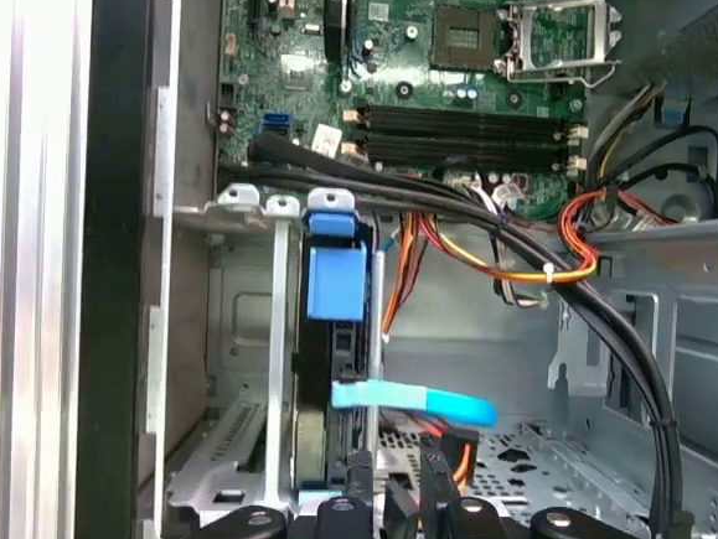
Q: Guess how far pixel (535,15) is from the lens.
A: Approx. 328 mm
Q: dist pixel (174,507) to pixel (616,193)?
A: Approx. 281 mm
Q: From the camera, how far is pixel (96,433)?
A: Approx. 164 mm
Q: quick check: pixel (160,348) or pixel (424,243) closer to cam?
A: Pixel (160,348)
